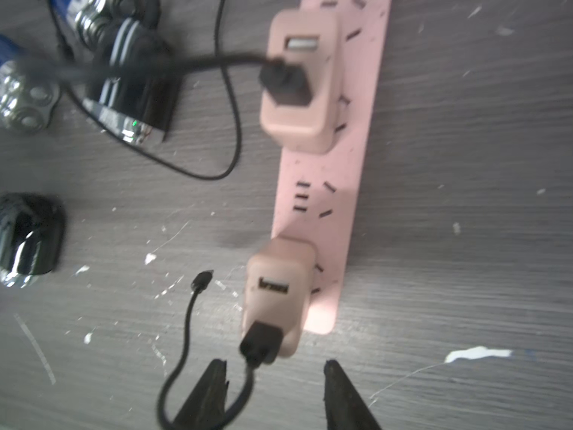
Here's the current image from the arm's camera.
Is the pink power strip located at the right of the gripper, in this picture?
yes
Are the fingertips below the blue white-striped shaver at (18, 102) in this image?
Yes.
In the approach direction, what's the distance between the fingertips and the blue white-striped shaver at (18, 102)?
14.5 cm ahead.
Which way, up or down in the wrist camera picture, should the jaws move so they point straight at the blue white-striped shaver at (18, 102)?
Move the hand up.
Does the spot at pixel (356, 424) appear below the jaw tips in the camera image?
Yes.
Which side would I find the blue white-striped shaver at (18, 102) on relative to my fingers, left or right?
It's left for the blue white-striped shaver at (18, 102).
